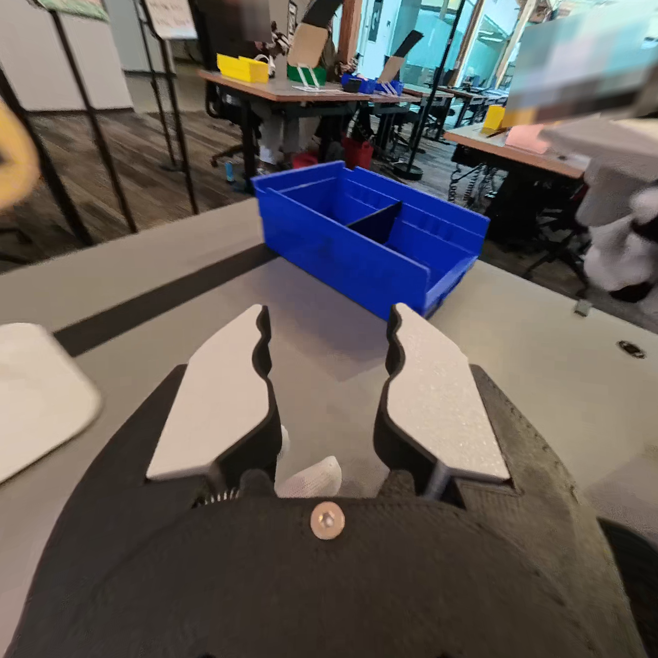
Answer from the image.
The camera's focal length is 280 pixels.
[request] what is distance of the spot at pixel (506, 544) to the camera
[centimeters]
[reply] 4.6 cm
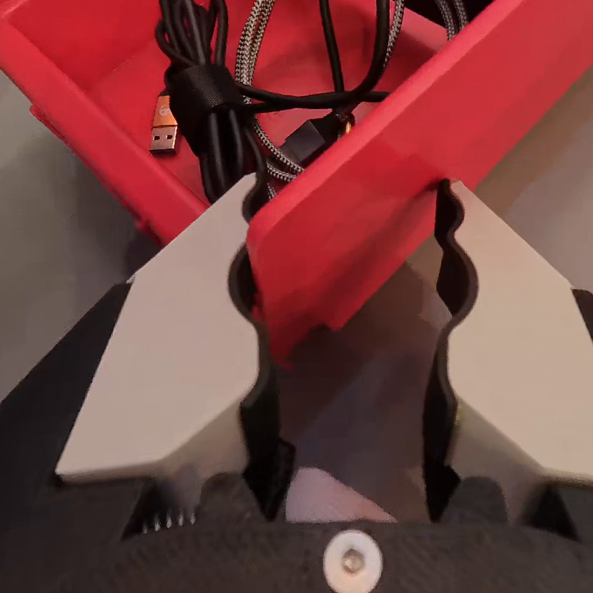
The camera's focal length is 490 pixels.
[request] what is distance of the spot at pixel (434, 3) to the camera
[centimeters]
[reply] 17.7 cm
